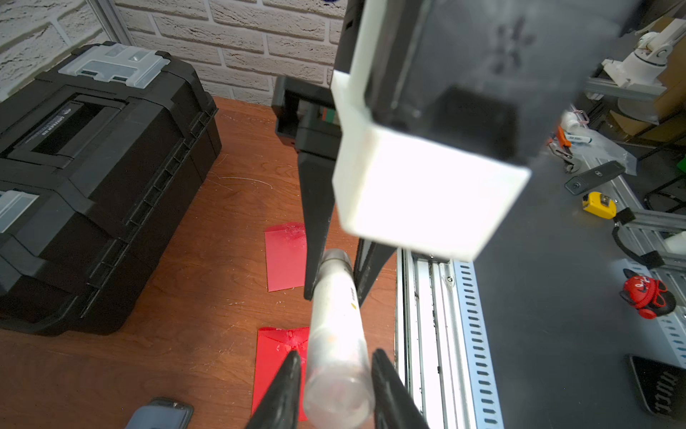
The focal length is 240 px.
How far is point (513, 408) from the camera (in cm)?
34.7
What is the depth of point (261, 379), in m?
0.345
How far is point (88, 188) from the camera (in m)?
0.278
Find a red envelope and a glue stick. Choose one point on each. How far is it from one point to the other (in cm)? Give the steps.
Red envelope: pixel (284, 237), depth ≈ 45.9 cm
Glue stick: pixel (339, 389), depth ≈ 8.2 cm
Difference in the image plane ≈ 10.5 cm
Depth difference = 45.9 - 8.2 = 37.7 cm
Distance = sqrt(difference in the image plane^2 + depth difference^2) = sqrt(10.5^2 + 37.7^2) = 39.1 cm
